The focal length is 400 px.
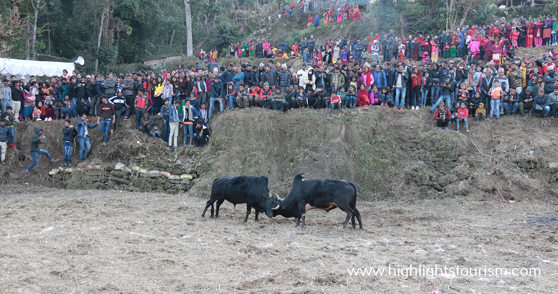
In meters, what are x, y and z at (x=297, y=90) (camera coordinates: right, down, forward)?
(0.72, -2.22, 15.52)

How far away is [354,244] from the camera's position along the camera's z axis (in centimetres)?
754

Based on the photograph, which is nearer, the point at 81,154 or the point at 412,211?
the point at 412,211

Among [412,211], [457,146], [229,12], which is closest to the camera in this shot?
[412,211]

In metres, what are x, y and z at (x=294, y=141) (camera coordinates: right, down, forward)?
(0.55, -0.19, 14.16)

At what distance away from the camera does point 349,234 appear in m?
8.46

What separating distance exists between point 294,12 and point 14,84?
2640cm

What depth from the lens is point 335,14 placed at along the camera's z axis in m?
32.6

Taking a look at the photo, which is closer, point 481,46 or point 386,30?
point 481,46

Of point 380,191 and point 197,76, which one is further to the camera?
point 197,76

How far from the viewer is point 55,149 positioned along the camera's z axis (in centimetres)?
1598

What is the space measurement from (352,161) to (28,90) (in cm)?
1365

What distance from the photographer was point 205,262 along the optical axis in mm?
6430

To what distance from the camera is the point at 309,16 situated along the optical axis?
35844mm

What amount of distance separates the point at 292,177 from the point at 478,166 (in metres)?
5.97

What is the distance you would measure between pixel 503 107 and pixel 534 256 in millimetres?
9395

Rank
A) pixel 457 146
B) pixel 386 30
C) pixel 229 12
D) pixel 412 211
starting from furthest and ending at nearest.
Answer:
pixel 229 12
pixel 386 30
pixel 457 146
pixel 412 211

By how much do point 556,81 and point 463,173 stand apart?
5.24 m

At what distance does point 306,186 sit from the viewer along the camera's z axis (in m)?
9.50

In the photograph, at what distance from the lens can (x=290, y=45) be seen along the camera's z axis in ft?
104

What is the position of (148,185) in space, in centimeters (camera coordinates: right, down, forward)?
(-467, 139, 1422)

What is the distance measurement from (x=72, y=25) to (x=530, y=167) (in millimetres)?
31289

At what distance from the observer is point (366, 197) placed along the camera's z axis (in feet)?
41.5
